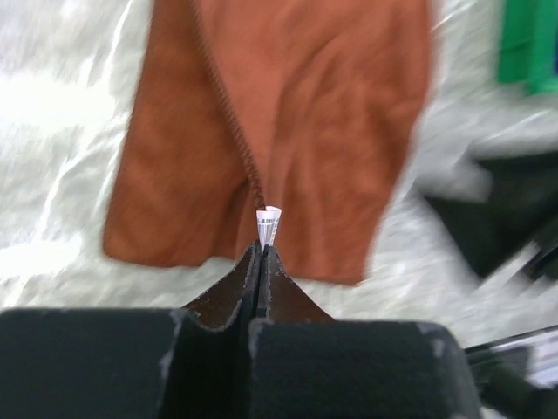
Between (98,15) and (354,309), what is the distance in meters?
0.346

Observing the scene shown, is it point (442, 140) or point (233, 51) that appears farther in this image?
point (442, 140)

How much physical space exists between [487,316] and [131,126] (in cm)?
50.2

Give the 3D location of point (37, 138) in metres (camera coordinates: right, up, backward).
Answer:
(-0.165, 0.050, -0.231)

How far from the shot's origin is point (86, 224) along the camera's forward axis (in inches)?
9.88

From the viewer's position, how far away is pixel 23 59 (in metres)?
0.222

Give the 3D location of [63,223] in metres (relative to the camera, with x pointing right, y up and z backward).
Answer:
(-0.155, -0.008, -0.245)

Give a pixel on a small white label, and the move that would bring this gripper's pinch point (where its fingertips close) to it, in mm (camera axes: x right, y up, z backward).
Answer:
[268, 224], offset (2, 12, 0)

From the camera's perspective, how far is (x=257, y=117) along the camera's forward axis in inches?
11.07

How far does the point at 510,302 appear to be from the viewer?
1.598ft

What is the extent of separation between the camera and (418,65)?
0.339 meters

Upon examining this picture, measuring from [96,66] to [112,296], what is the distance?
0.171m

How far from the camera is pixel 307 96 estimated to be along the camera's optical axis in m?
0.300

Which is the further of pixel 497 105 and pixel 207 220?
pixel 497 105

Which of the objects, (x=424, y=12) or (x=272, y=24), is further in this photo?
(x=424, y=12)

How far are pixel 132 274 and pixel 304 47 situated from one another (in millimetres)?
239

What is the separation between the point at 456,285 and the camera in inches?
17.00

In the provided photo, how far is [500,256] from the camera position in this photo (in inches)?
7.98
